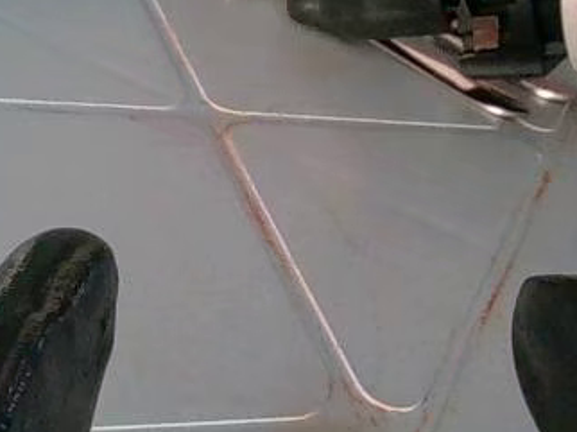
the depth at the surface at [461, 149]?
About 22.2 centimeters.
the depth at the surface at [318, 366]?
About 14.8 centimeters.
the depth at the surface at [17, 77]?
About 20.9 centimeters.
